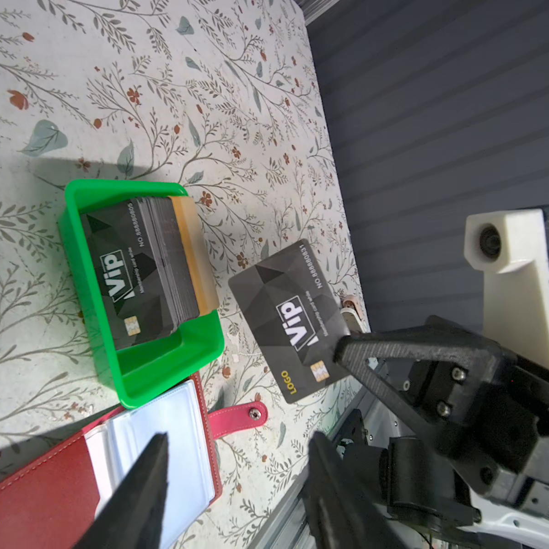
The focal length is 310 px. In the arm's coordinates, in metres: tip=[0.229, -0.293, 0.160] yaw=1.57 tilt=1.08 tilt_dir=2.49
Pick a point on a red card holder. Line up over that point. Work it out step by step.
Red card holder: pixel (34, 503)
Going straight down, the gripper lands at: (49, 420)
Error right in the picture ≈ -0.007 m
Error up in the picture ≈ -0.036 m
Picture right, in the arm's axes = (cos(yaw), sin(yaw)) = (cos(1.57), sin(1.57)) = (0.001, 1.000)
Picture up, in the arm's axes = (-sin(yaw), cos(yaw)) = (-1.000, 0.001)
Move = error right · picture right + error up · picture up = -0.007 · (0.001, 1.000) + (-0.036) · (-1.000, 0.001) = (0.036, -0.007) m
Target = tip + move = (0.229, -0.293) + (0.036, -0.007) = (0.265, -0.300) m
Distance to move = √(0.036² + (-0.007)²) = 0.037 m
Already lined up (within 0.02 m)? 0.037 ≥ 0.02, so no
